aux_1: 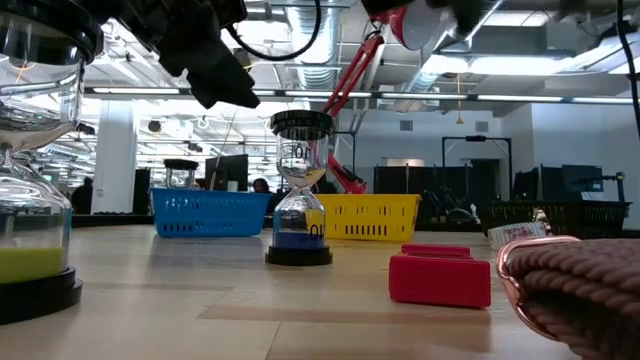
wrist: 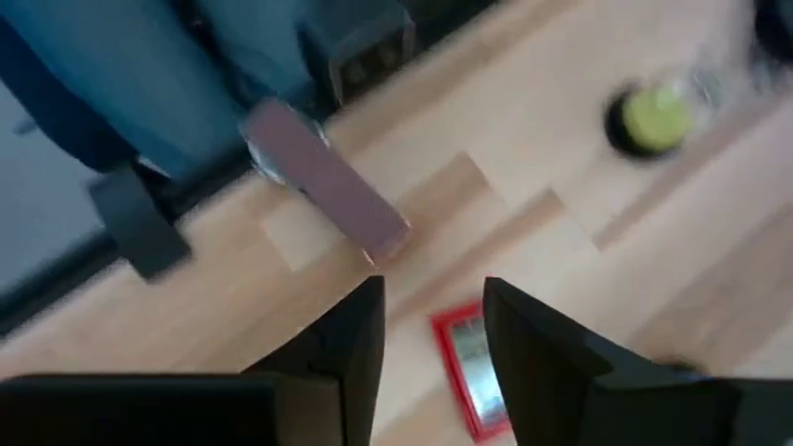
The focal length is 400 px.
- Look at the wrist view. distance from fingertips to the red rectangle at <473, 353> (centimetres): 9
